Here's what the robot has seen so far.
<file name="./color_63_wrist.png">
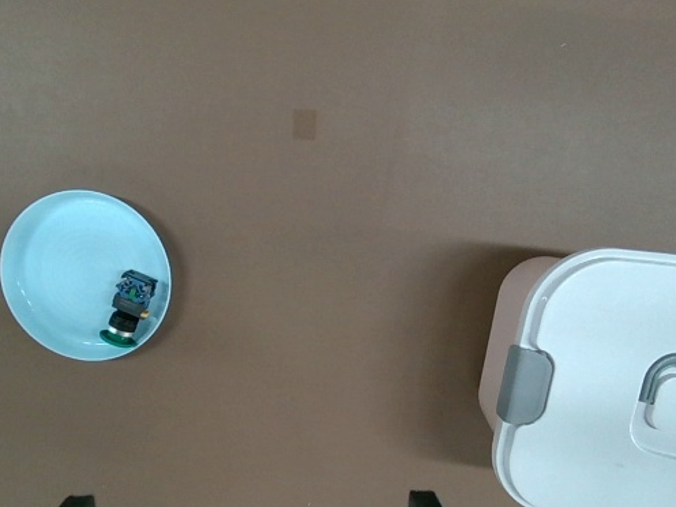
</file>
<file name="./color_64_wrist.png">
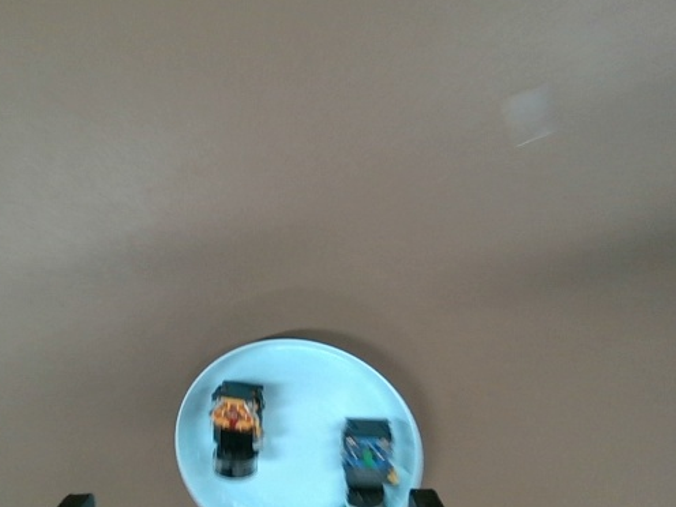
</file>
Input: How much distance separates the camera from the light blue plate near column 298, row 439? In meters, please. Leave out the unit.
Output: 0.417
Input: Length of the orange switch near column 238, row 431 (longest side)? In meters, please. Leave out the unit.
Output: 0.072
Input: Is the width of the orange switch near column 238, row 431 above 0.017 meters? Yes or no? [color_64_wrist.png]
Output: yes
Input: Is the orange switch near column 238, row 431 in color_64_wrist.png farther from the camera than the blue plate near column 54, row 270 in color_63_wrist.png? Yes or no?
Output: no
